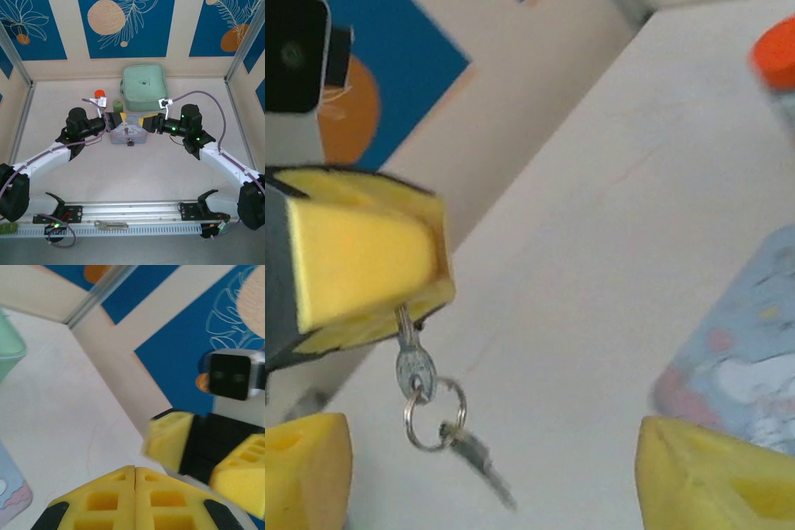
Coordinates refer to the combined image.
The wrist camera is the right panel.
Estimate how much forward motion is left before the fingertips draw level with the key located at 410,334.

Estimated 55 mm.

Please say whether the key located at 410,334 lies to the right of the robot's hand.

No

